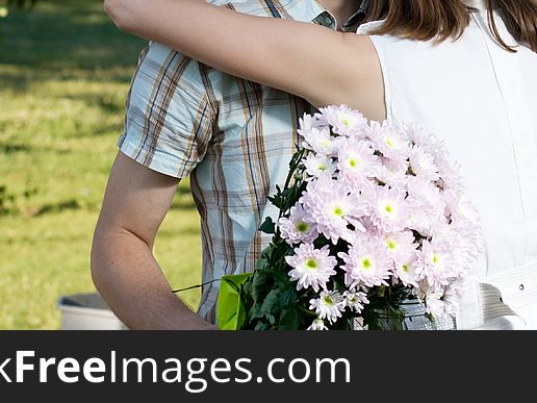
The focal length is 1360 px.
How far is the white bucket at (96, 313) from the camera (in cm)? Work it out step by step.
Edge pixels: (59, 326), (126, 326)
True size ≈ 27.8 cm
Size in pixels = 126 − 59 = 67 px
Depth = focal length × true size / size in pixels = 1360 × 27.8 / 67 = 564.3 cm
